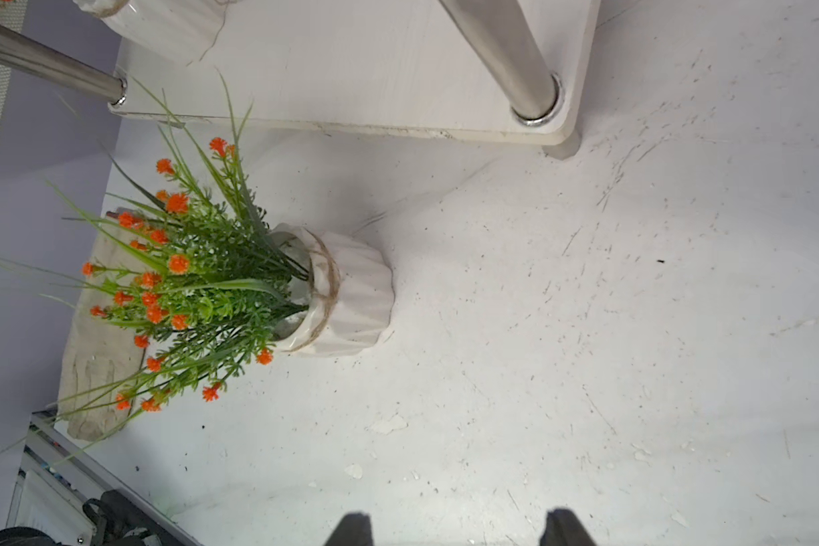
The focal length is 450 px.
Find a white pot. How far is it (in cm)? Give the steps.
Location: (350, 278)
Edge pixels: (333, 355), (336, 233)
Span in pixels = sqrt((336 - 333)**2 + (355 - 233)**2) = 122 px
Real span ~ 8.4 cm
Depth = focal length * real span / span in pixels = 450 * 8.4 / 122 = 31.0 cm
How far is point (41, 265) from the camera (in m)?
0.59
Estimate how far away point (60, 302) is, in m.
0.61
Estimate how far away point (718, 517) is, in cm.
24.8
